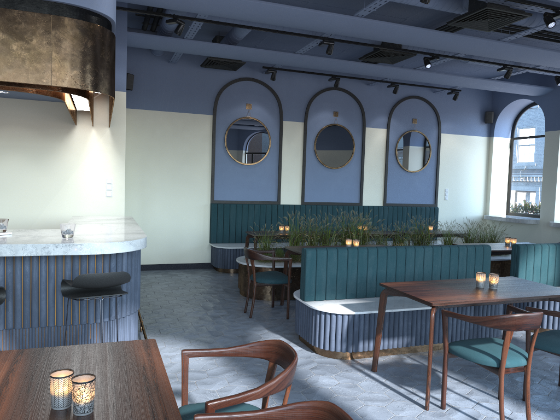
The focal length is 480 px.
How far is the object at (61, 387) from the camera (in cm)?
169.9
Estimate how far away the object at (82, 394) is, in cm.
166.2
